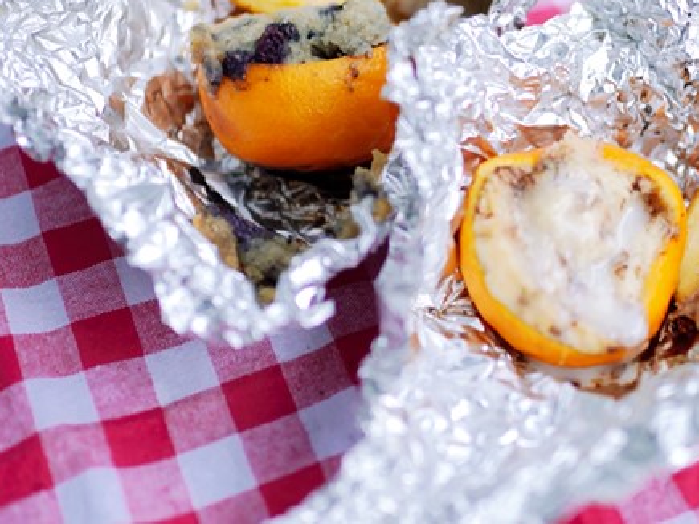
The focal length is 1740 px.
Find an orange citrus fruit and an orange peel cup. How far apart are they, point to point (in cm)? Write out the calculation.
Orange citrus fruit: pixel (572, 249), depth ~ 59.1 cm
Orange peel cup: pixel (515, 320), depth ~ 58.2 cm
Offset in the image plane ~ 3.0 cm
Depth offset = 59.1 - 58.2 = 0.9 cm
Distance = sqrt(offset in the image plane**2 + depth offset**2) = sqrt(3.0**2 + 0.9**2) = 3.1 cm
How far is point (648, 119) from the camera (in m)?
0.648
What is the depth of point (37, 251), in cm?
65.6
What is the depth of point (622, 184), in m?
0.608
